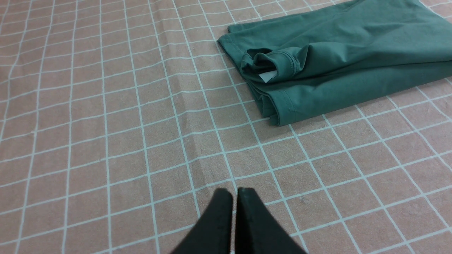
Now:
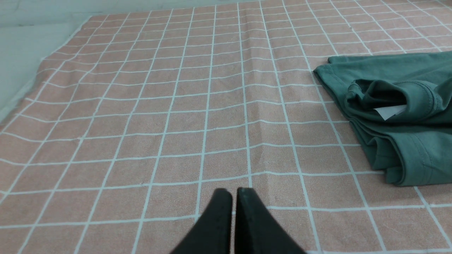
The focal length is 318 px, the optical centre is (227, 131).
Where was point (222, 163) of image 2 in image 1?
[158, 132]
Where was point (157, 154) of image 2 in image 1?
[104, 133]
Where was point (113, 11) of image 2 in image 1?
out of view
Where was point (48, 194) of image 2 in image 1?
[25, 183]
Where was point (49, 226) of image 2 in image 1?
[37, 205]
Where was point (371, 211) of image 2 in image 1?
[262, 146]
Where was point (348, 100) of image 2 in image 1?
[242, 68]
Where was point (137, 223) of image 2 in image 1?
[105, 188]
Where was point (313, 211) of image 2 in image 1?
[226, 154]
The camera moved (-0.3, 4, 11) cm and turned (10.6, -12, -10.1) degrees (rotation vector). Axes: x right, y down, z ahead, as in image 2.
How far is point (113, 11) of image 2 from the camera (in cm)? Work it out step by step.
Match in image 1: out of view, so can't triangulate
Depth: about 71.9 cm
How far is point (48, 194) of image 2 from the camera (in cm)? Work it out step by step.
Match in image 1: (25, 183)
Lens distortion: small
With the camera's turn undone = (25, 183) rotated by (-10.6, 12, 10.1) degrees = (93, 208)
Disparity in x = 93 - 48 = 45 px
Pixels from centre = 93 - 227 = -134 px
Depth = (focal length * move right - pixels from centre * move ahead) / disparity = (318 * (-0.3) - (-134) * 11) / 45 = (-95.4 - (-1474)) / 45 = 1378.6 / 45 = 30.6 cm
